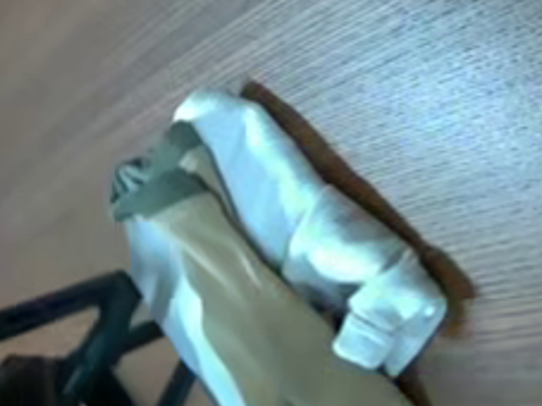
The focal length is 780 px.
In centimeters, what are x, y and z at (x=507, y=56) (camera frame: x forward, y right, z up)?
(23.2, 7.4, 4.6)

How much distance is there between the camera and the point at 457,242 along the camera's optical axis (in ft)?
0.88

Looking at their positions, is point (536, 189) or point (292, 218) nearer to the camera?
point (536, 189)

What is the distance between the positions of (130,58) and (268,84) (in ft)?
0.37

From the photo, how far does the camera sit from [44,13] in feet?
1.55

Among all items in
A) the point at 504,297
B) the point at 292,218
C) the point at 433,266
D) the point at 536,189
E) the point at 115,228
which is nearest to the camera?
the point at 536,189

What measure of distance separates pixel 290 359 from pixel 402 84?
0.389 ft

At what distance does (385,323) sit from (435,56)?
100 mm

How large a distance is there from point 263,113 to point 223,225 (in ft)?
0.17

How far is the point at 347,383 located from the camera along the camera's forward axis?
309 mm

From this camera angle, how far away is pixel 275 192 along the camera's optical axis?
0.32m

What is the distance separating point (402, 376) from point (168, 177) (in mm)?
130

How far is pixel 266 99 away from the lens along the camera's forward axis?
13.03 inches

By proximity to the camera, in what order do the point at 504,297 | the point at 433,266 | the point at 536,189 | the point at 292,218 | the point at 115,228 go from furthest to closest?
the point at 115,228 → the point at 292,218 → the point at 433,266 → the point at 504,297 → the point at 536,189

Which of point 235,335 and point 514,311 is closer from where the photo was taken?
point 514,311

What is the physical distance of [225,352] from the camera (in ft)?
1.05

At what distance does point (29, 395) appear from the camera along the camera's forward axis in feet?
0.31

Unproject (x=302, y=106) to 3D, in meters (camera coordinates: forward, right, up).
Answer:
(0.314, 0.013, 0.039)

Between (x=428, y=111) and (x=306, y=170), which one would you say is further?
(x=306, y=170)

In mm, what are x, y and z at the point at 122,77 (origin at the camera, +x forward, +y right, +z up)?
(419, -76, 67)

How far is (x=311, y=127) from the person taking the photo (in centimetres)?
31.2

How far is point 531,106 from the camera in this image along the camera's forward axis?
22.9cm

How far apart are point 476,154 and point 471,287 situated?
48 mm
